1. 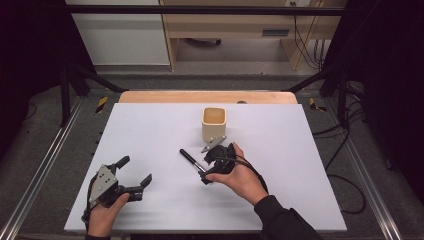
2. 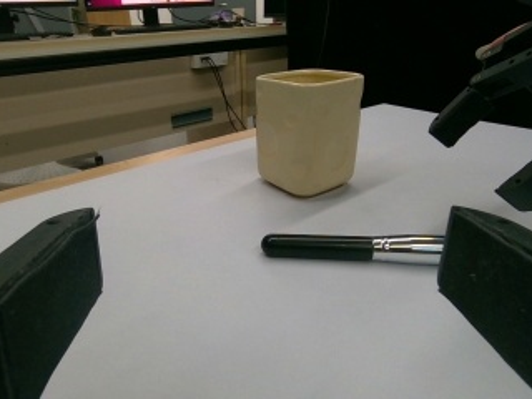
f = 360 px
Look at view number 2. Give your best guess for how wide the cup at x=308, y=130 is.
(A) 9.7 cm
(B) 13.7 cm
A
